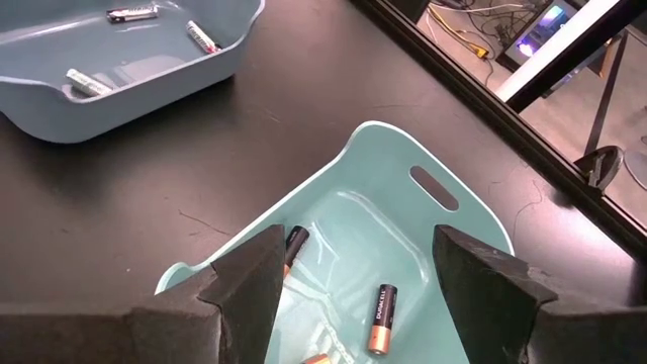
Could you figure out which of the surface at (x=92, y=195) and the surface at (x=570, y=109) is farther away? the surface at (x=570, y=109)
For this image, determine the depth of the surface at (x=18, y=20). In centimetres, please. about 28.1 cm
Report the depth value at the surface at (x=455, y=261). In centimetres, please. about 9.3 cm
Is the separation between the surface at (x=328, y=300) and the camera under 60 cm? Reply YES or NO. YES
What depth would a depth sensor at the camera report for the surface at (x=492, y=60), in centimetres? about 243.7 cm
